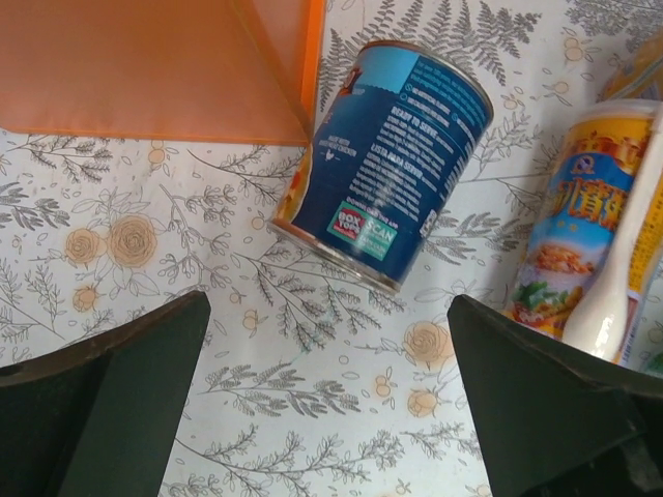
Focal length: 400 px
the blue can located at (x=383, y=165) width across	0.077 meters
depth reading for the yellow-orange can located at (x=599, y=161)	0.201 meters
